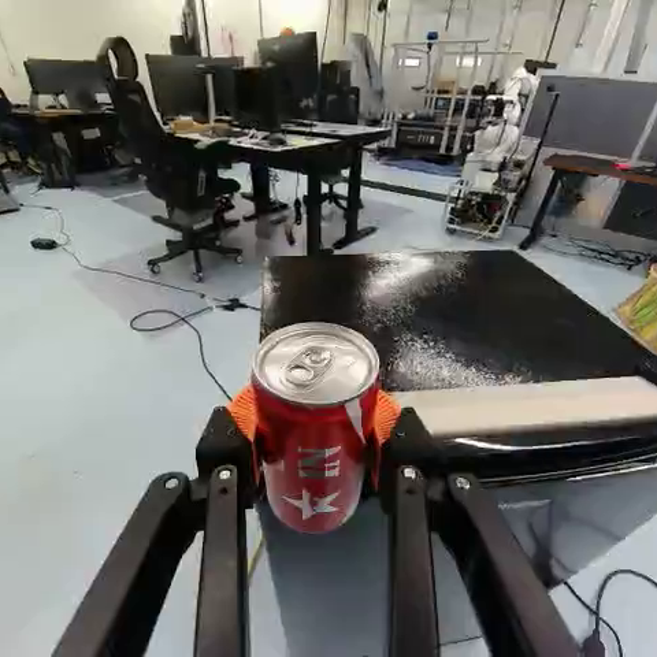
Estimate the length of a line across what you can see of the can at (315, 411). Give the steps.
True size ≈ 12.3 cm
Edges: (315, 323), (315, 533)
Size in pixels = 533 − 323 = 210 px
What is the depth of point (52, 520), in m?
0.980
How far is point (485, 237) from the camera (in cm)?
294.7
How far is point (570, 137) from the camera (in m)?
2.615
